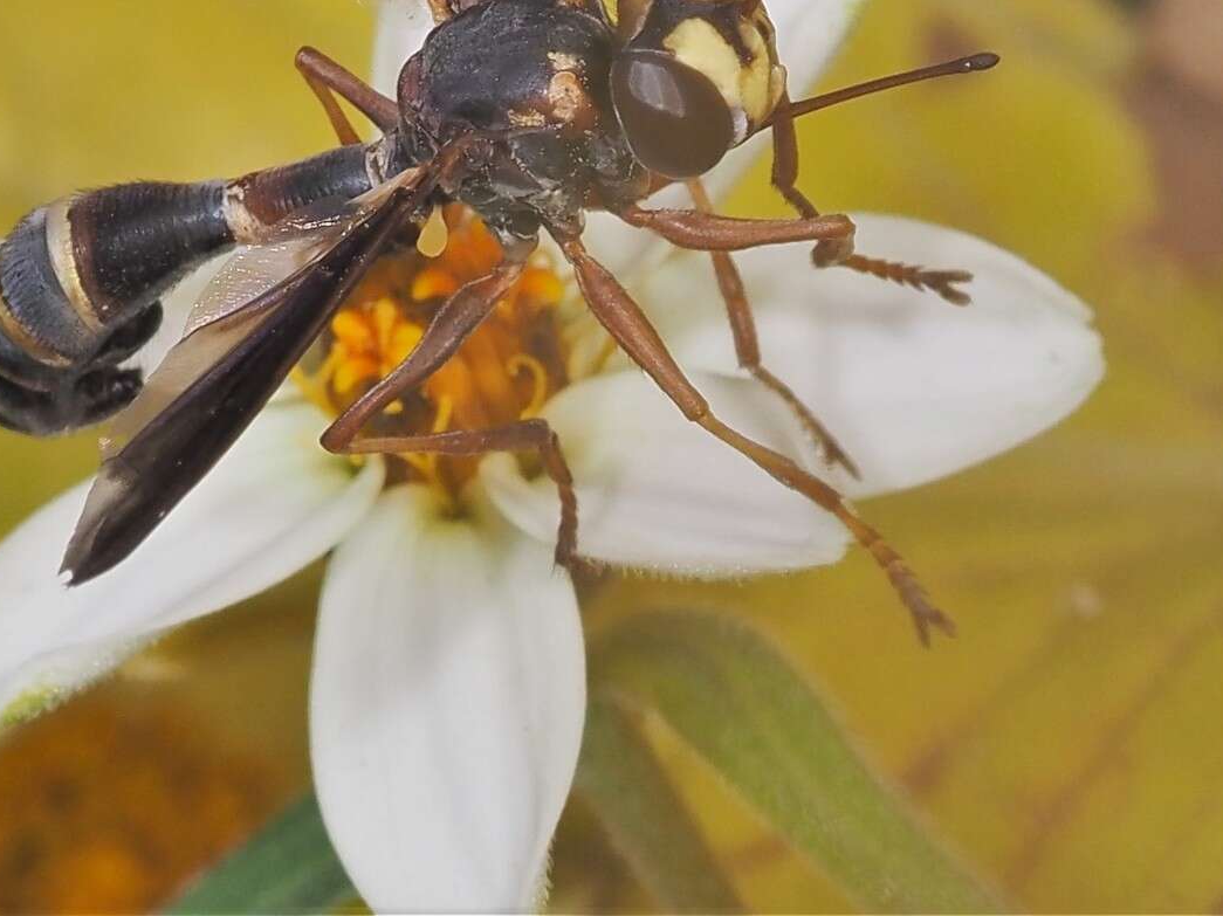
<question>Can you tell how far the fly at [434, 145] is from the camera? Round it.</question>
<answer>It's about 2in away.</answer>
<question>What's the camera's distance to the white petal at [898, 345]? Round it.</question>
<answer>About 2in.</answer>
